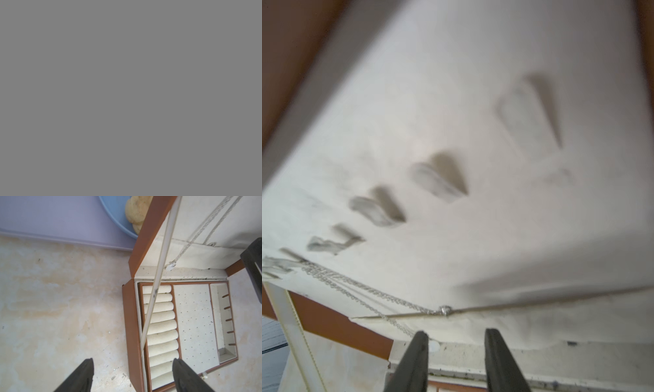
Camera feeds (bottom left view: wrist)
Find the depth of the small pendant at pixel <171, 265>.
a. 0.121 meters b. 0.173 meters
b
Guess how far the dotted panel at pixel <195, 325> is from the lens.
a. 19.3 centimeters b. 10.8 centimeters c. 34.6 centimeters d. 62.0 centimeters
a
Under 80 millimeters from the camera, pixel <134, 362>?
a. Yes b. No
b
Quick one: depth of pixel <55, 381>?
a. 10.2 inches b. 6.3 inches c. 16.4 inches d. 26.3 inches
b
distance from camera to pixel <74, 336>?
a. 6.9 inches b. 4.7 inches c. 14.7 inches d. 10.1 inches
a
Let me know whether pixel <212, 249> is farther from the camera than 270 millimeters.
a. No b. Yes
a
